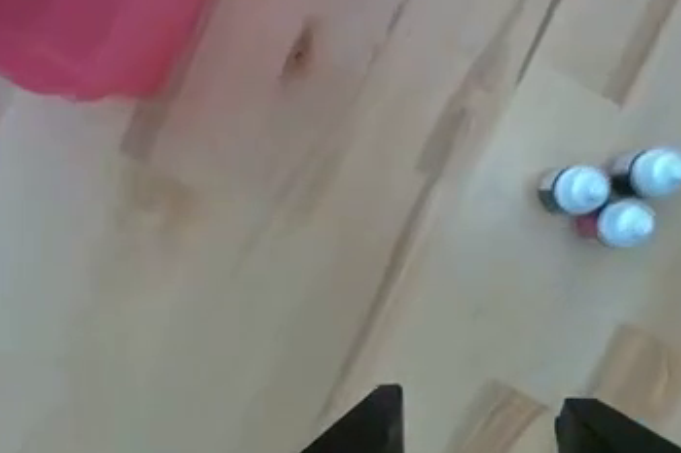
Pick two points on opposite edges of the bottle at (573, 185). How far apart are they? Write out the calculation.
Real span ≈ 1.8 cm
Opposite edges: (573, 166), (573, 214)
Span in the image = 214 − 166 = 48 px
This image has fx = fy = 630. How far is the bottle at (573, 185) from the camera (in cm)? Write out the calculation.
Depth = focal length × real span ÷ span in the image = 630 × 1.8 ÷ 48 = 23.6 cm
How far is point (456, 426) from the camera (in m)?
0.28
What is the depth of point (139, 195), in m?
0.25
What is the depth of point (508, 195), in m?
0.27
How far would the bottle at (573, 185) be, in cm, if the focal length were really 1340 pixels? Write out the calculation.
Depth = focal length × real span ÷ span in the image = 1340 × 1.8 ÷ 48 = 50.2 cm
